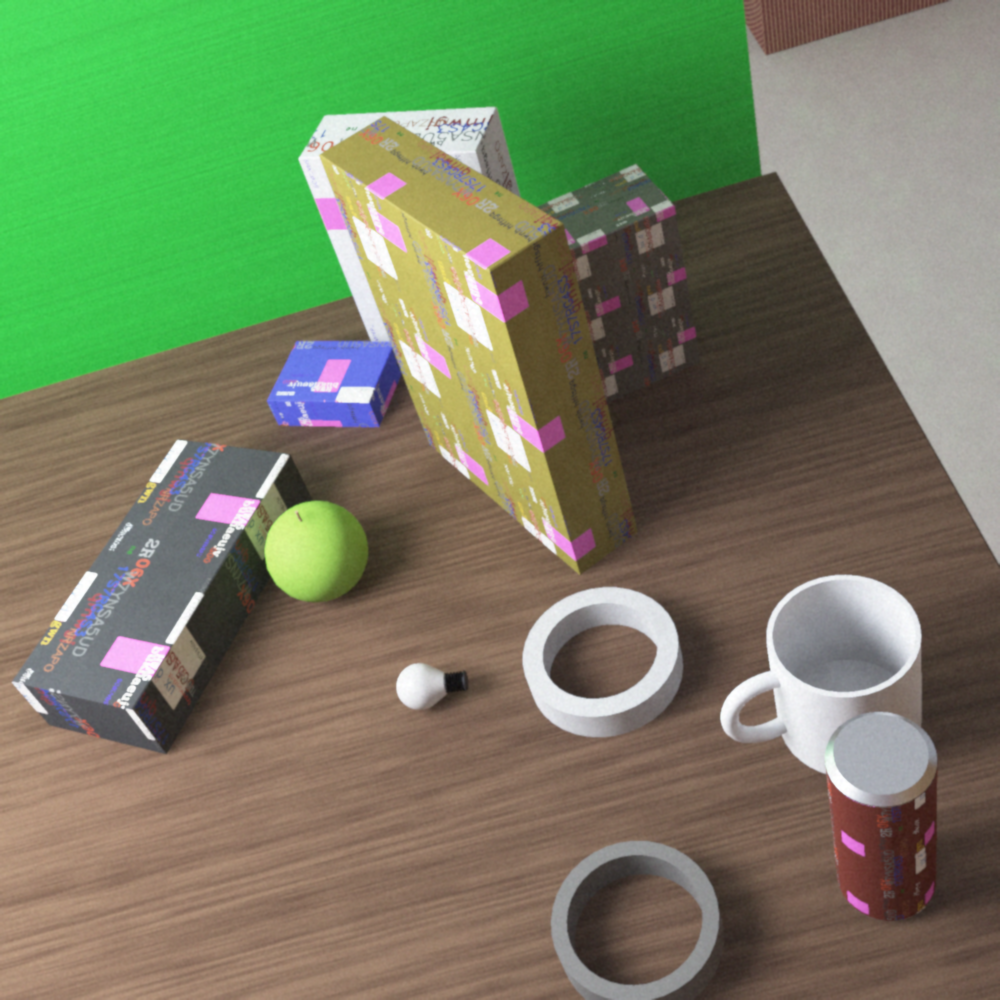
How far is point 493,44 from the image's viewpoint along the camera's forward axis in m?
1.190

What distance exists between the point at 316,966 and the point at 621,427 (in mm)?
458

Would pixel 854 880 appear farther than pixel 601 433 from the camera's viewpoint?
No

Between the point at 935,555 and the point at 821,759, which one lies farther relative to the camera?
the point at 935,555

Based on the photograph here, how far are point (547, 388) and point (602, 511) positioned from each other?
0.426ft

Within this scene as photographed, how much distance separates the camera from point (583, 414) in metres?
0.864

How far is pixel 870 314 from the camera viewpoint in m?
2.260

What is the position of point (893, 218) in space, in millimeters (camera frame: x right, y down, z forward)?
(704, -504, 2411)

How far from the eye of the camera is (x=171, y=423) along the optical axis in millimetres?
1170

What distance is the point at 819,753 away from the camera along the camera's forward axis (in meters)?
0.791

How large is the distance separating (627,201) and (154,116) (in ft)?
1.530

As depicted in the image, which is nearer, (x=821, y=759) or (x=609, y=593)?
(x=821, y=759)

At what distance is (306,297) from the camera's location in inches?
53.08

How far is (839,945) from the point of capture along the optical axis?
73.5 cm

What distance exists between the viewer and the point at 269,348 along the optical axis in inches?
47.60

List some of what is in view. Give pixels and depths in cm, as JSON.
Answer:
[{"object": "box", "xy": [487, 335], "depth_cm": 81.8}]

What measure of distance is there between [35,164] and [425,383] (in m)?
0.470

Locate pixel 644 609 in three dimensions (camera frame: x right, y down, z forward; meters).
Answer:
(0.095, 0.072, 0.888)
